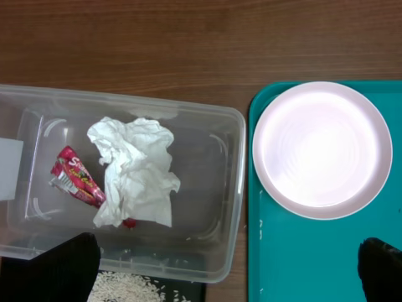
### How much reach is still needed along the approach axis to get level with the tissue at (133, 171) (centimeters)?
21.1 cm ahead.

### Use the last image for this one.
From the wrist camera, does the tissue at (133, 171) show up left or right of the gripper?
Left.

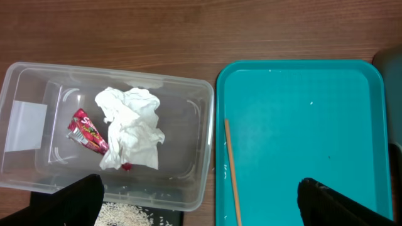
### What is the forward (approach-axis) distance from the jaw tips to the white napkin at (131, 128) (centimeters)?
The white napkin at (131, 128) is 21.2 cm ahead.

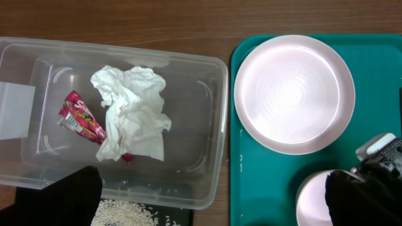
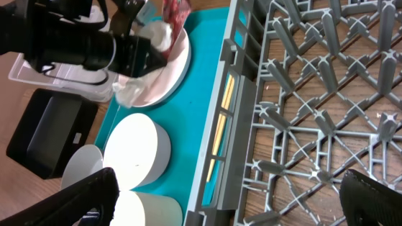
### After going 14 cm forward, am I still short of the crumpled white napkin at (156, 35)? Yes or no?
yes

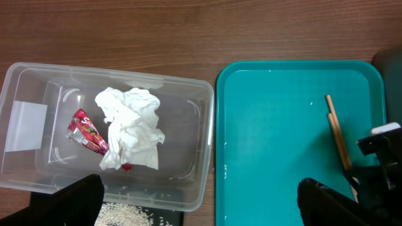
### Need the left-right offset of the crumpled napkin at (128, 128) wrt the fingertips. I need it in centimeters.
About 11.7 cm left.

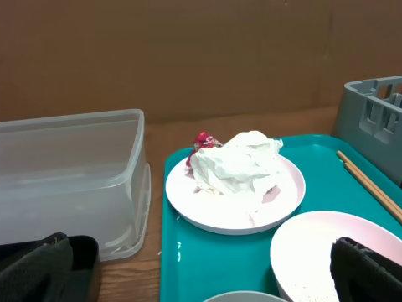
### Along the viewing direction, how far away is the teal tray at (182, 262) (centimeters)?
Looks like 28.3 cm.

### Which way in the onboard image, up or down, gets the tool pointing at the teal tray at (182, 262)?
Move the hand down.

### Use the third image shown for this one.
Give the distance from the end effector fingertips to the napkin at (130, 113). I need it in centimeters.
25.9 cm away.

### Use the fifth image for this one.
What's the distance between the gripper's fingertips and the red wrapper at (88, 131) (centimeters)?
32.3 cm.

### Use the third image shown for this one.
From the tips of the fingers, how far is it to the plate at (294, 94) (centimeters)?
About 31.9 cm straight-line.

